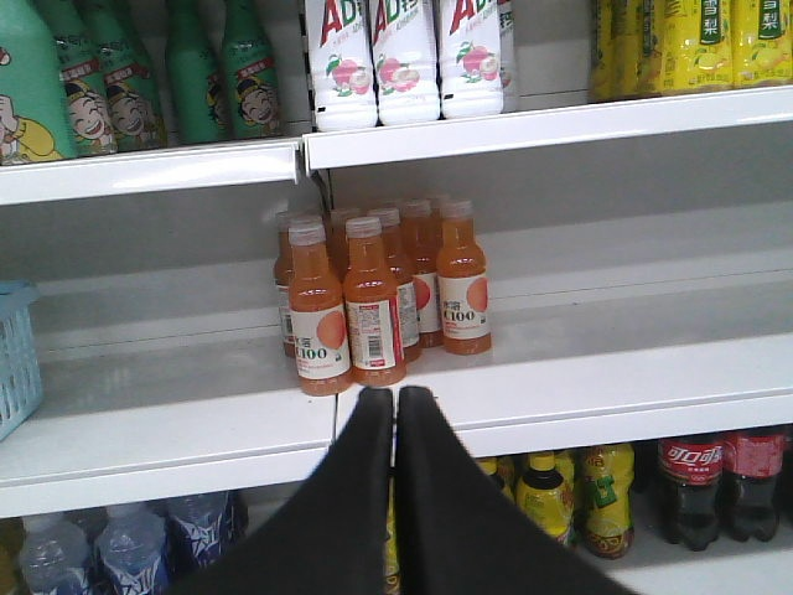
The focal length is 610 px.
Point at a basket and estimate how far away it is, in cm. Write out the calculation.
Pixel: (20, 378)
Edges: (21, 282), (21, 423)
Apparent size = 423 - 282 = 141 px
Physical size ≈ 16.1 cm
Depth = focal length · physical size / apparent size = 610 · 16.1 / 141 = 69.7 cm
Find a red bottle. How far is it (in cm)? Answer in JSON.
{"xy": [689, 459], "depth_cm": 79.3}
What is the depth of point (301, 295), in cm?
69.0
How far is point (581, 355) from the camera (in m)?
0.758
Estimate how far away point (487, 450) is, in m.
0.617
